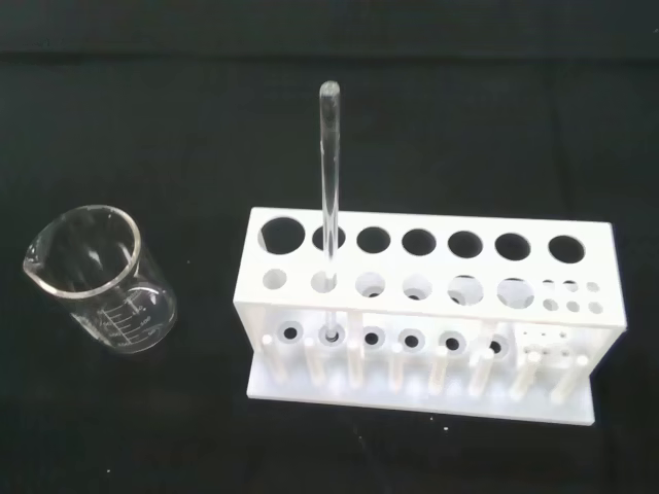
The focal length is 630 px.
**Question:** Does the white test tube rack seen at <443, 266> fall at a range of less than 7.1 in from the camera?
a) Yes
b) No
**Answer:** b

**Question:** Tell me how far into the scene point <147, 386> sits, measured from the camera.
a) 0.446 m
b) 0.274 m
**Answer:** a

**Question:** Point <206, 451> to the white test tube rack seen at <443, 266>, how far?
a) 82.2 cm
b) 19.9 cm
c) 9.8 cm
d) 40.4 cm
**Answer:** b

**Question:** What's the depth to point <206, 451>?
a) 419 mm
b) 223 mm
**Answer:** a

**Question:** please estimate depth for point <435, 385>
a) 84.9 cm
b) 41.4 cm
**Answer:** b

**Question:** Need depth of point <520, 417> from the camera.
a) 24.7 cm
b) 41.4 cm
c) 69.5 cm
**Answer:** b

